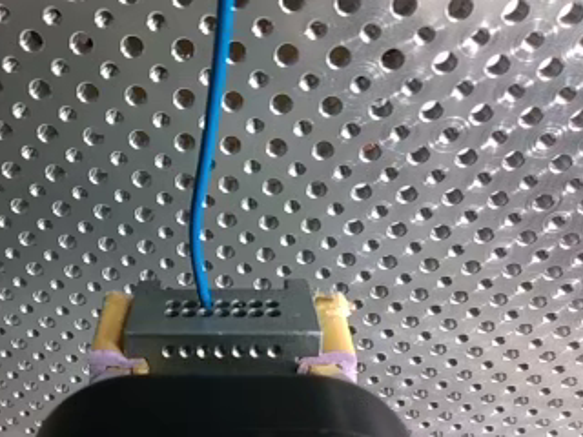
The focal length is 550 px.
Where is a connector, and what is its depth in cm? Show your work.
Position in the image: (215, 337)
Opposite edges: (122, 327), (319, 327)
Size in the image = 319 - 122 = 197 px
Real size ≈ 3.9 cm
Depth = focal length * real size / size in the image = 550 * 3.9 / 197 = 10.9 cm
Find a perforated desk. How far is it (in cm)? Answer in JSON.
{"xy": [419, 182], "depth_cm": 24.1}
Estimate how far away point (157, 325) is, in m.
0.11
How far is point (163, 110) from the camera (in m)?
0.23
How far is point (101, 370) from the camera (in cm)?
11.2
